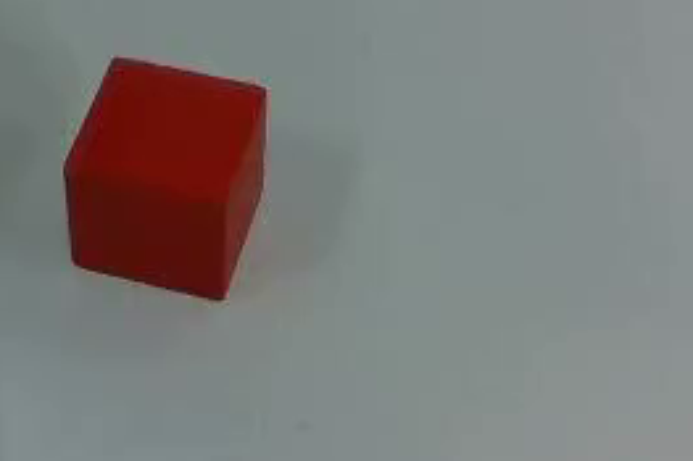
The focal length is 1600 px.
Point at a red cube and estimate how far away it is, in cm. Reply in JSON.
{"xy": [167, 175], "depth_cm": 46.1}
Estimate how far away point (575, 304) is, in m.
0.491
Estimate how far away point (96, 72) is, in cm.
55.9
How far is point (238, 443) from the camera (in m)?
0.461
